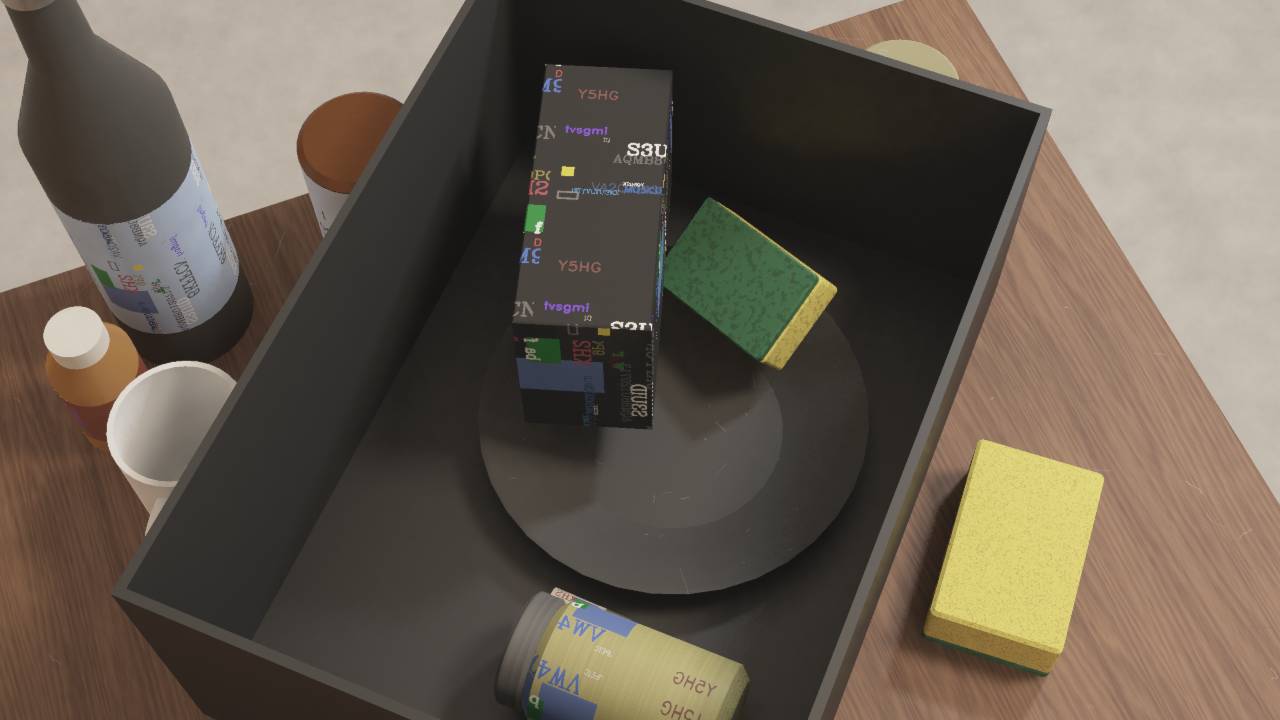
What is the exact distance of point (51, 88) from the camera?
31.75 inches

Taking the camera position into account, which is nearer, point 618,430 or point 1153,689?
point 1153,689

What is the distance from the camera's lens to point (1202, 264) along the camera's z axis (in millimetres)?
2111

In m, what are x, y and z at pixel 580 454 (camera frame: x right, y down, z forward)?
(-0.033, 0.052, 0.963)

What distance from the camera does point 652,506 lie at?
94.7 cm

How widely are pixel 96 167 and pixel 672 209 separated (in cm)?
34.8

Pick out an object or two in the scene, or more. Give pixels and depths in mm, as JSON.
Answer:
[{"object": "plate", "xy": [699, 467], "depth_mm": 958}, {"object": "sponge", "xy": [1014, 558], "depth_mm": 895}]

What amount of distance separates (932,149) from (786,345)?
129 mm

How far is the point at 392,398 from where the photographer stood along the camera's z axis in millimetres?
986

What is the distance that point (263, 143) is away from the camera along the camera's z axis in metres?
2.22

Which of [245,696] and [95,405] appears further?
[95,405]

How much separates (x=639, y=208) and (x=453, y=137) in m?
0.13

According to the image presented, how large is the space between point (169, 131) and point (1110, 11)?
5.614 ft

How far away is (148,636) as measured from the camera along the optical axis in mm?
796

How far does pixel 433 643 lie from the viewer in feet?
3.00

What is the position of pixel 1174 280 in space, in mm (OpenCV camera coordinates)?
(640, -95, 2101)

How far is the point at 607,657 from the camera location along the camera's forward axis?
33.21 inches

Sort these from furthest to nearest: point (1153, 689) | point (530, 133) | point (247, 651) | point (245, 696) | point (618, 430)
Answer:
1. point (530, 133)
2. point (618, 430)
3. point (1153, 689)
4. point (245, 696)
5. point (247, 651)
